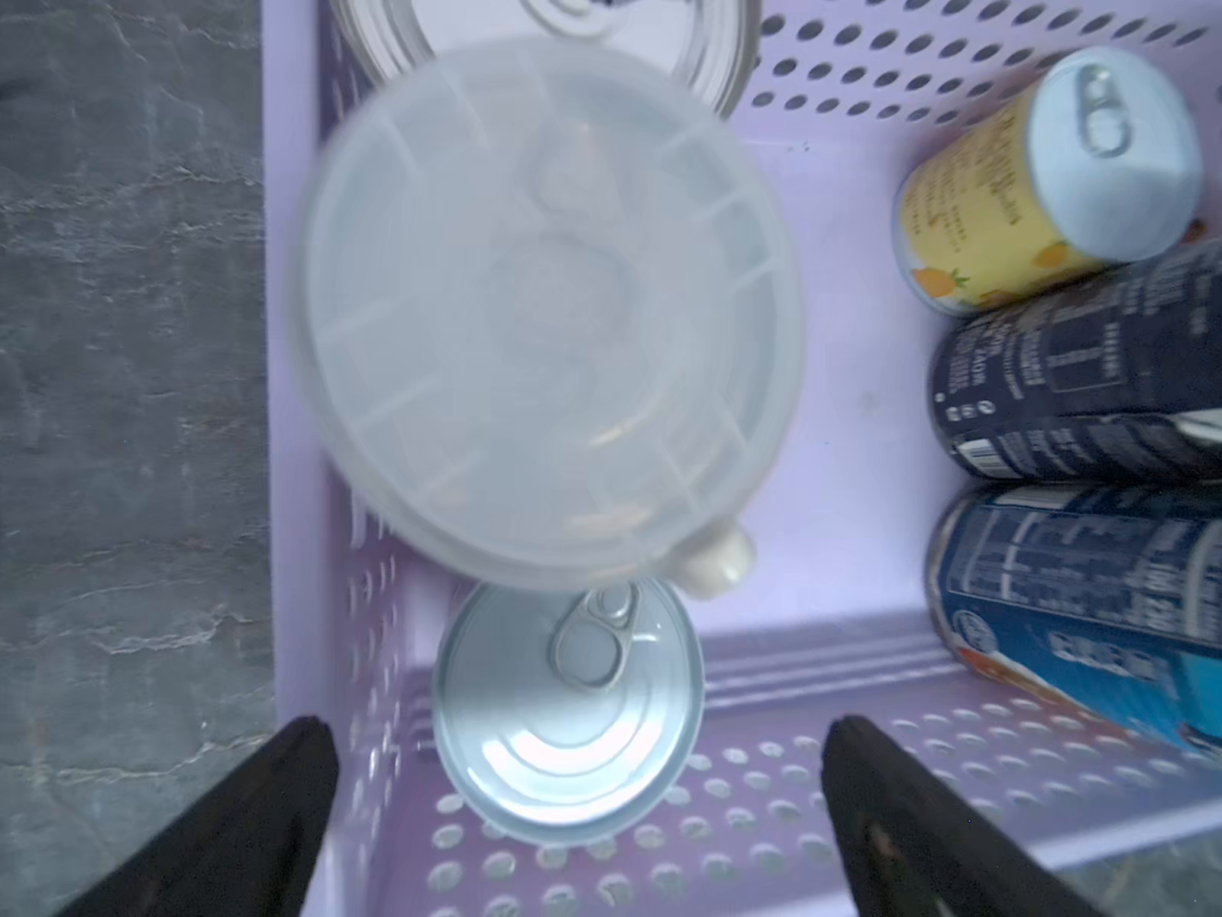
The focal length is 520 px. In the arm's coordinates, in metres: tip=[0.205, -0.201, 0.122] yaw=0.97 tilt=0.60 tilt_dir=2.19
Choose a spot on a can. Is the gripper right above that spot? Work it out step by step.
Can: at (1065, 189)
Where the gripper would land: (536, 672)
Gap right in the image ≈ 0.187 m
Gap up in the image ≈ 0.143 m
Image right, in the arm's axes = (cos(yaw), sin(yaw)) = (cos(0.97), sin(0.97)) = (0.565, 0.825)
Image up, in the arm's axes = (-sin(yaw), cos(yaw)) = (-0.825, 0.565)
Move = gap right × image right + gap up × image up = 0.187 × (0.565, 0.825) + 0.143 × (-0.825, 0.565) = (-0.012, 0.235) m
New position = tip + move = (0.205, -0.201) + (-0.012, 0.235) = (0.193, 0.034) m
Length of the move = √((-0.012)² + 0.235²) = 0.235 m
Lined up (within 0.02 m)? 0.235 ≥ 0.02, so no
